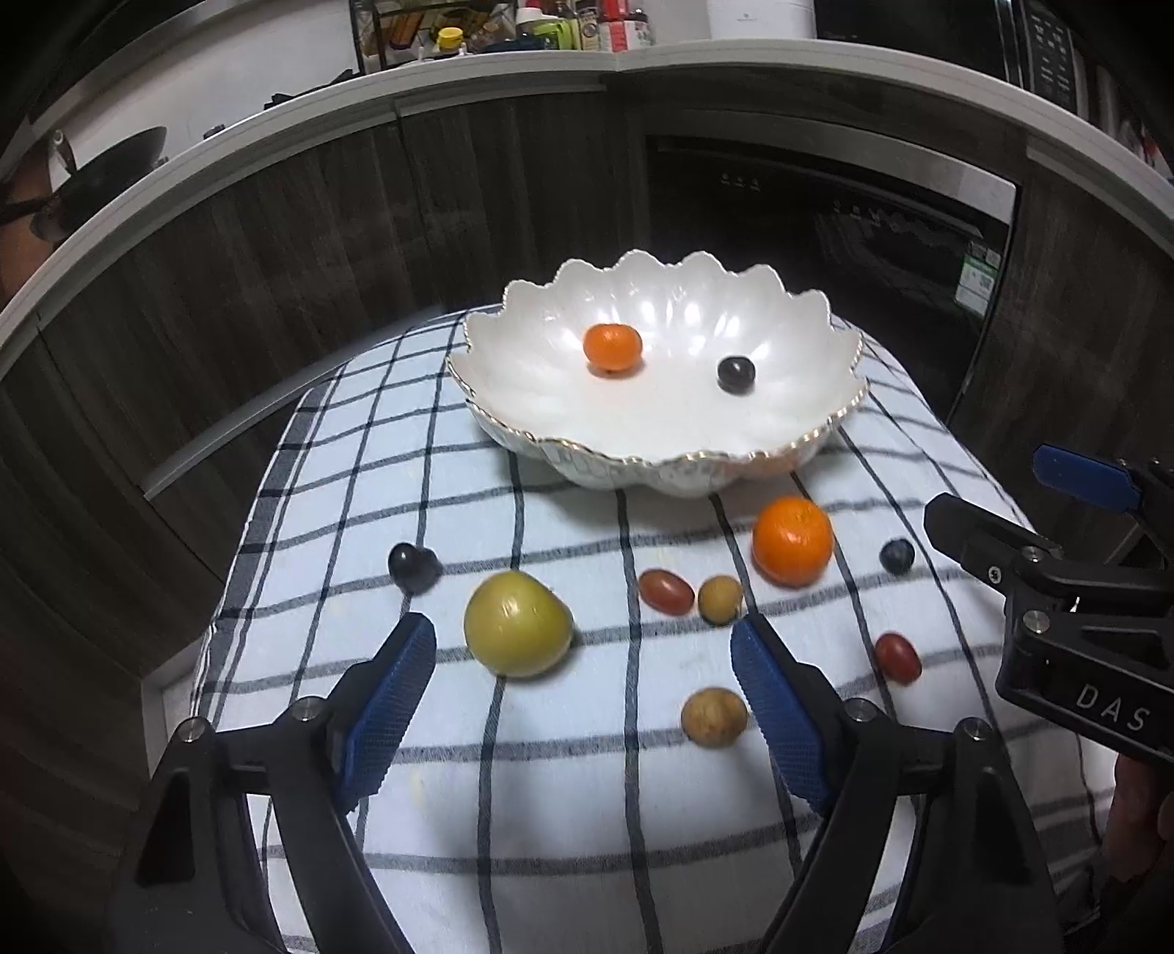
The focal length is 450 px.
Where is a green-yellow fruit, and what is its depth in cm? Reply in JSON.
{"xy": [517, 624], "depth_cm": 17.8}
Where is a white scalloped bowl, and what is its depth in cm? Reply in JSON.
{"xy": [557, 410], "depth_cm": 32.7}
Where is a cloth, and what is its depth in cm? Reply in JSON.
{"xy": [587, 807], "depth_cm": 15.6}
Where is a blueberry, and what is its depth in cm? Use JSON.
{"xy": [897, 555], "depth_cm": 20.7}
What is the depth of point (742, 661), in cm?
10.4
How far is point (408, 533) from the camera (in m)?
0.27
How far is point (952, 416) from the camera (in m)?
0.43
